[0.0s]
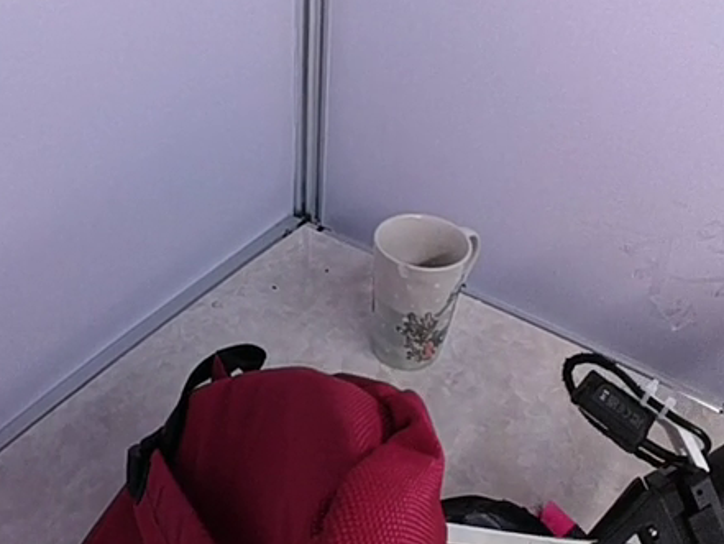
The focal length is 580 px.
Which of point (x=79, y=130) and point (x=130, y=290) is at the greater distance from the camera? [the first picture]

Point (x=130, y=290).

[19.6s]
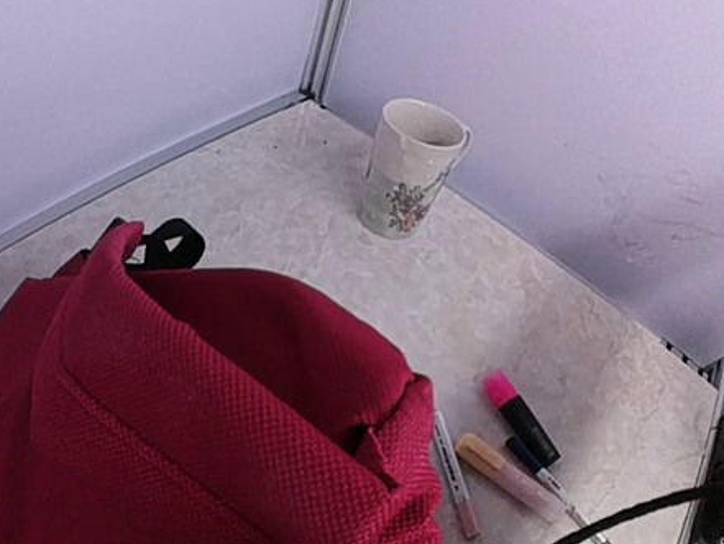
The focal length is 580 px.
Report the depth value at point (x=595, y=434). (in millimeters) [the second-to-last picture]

About 547 mm.

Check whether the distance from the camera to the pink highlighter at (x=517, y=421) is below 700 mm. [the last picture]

Yes.

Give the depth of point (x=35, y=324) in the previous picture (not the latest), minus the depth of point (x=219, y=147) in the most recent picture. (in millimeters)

-206 mm.

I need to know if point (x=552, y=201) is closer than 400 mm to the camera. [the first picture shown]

No.

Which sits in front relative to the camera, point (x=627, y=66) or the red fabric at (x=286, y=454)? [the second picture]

The red fabric at (x=286, y=454).

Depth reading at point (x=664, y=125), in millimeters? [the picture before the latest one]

About 550 mm.

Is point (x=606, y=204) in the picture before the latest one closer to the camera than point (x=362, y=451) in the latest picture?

No.

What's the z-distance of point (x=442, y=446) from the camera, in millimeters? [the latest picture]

About 491 mm.

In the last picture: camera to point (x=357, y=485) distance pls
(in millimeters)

About 81 mm.

